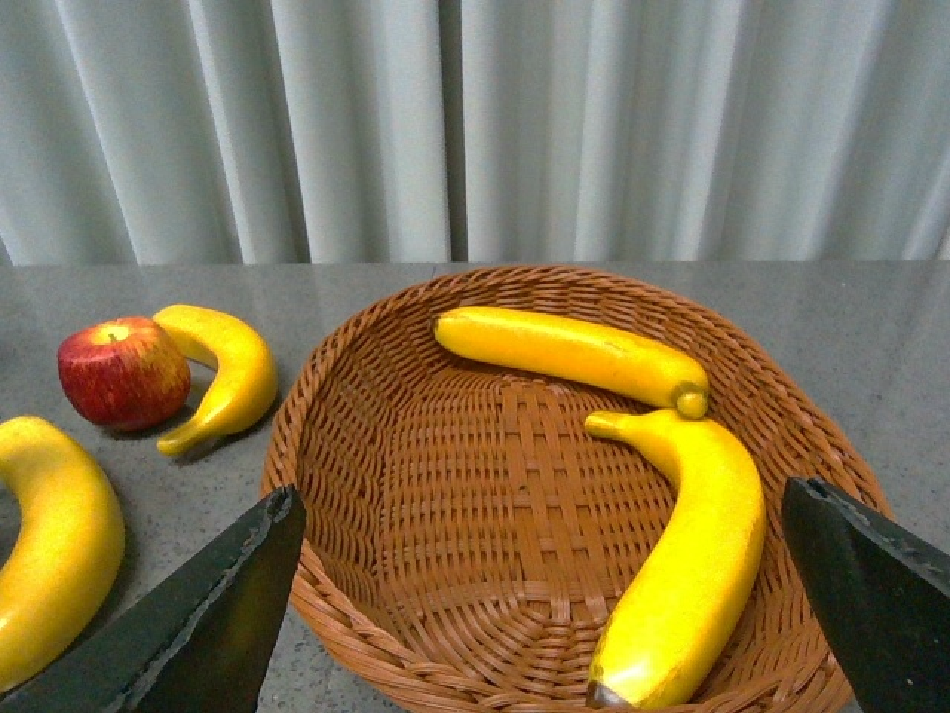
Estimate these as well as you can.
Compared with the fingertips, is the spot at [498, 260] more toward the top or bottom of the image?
The spot at [498, 260] is nearer the top of the image than the fingertips.
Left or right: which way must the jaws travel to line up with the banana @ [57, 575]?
The answer is left.
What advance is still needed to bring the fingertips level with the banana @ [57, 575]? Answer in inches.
Estimated 3.4 in.
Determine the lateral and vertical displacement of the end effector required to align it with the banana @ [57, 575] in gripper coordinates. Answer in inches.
It's 7.0 in to the left and 4.8 in down in the gripper's frame.
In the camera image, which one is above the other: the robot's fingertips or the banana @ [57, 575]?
The robot's fingertips appear above the banana @ [57, 575] in the camera image.
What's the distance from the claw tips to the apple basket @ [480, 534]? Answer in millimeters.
It's 195 mm.
